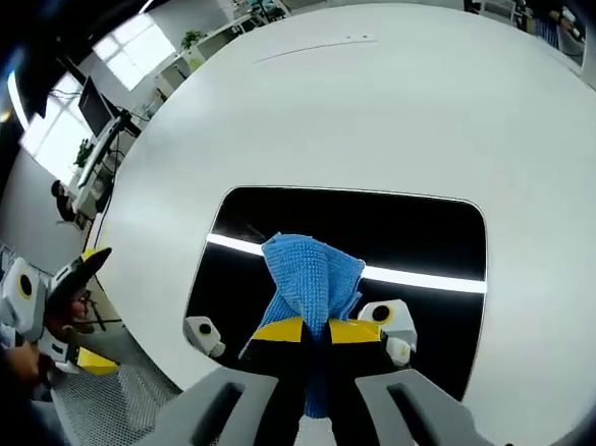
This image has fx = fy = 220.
The distance from the camera to pixel x=360, y=287 is 13.0 cm.
Pixel x=387, y=303 has a depth from the camera of 11.8 cm.
Of pixel x=275, y=86 and pixel x=336, y=304, the one sitting further away is pixel x=275, y=86.
The distance of pixel x=374, y=251 from pixel x=336, y=304 is about 4.9 cm.
Given pixel x=411, y=106 and pixel x=374, y=251, the farther one from the lens is pixel x=411, y=106.
In the real scene, pixel x=412, y=145 and pixel x=360, y=287 are separated by 13.3 cm, point to point.
